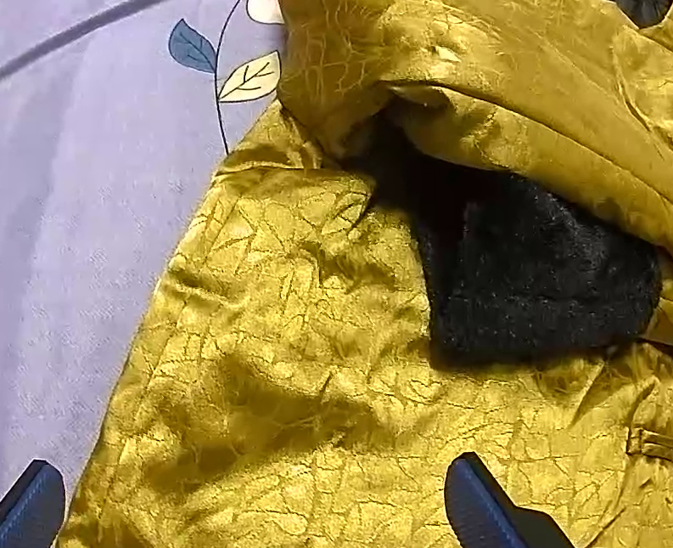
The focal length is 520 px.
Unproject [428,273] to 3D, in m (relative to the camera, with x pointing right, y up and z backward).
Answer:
(0.040, 0.001, -0.227)

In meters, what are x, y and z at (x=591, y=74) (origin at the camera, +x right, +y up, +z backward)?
(0.132, 0.102, -0.230)

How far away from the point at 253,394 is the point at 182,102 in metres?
0.176

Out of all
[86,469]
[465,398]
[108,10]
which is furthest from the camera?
[108,10]

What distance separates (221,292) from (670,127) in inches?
9.57

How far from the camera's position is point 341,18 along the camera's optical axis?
0.689 feet

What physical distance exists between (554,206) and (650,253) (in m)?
0.060

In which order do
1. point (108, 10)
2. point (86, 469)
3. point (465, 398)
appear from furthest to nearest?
point (108, 10) > point (465, 398) > point (86, 469)

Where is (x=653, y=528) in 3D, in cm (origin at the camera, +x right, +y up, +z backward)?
(15.1, -11.0, -18.7)

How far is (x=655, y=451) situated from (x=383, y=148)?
19.3cm

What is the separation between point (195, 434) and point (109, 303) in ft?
0.270

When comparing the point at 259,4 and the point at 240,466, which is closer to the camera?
the point at 240,466

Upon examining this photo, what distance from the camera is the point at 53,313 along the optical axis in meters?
0.218

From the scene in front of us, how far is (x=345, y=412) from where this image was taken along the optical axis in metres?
0.196

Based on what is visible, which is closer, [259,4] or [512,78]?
[512,78]

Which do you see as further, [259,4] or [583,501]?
[259,4]

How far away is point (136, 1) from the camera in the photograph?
1.035 ft

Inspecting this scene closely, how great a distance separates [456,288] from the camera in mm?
203

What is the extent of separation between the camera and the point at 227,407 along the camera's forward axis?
18.6 centimetres

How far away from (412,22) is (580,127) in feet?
0.263

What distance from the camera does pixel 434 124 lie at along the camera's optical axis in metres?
0.196

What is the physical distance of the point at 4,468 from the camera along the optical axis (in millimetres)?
184

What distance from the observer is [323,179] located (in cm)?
22.9
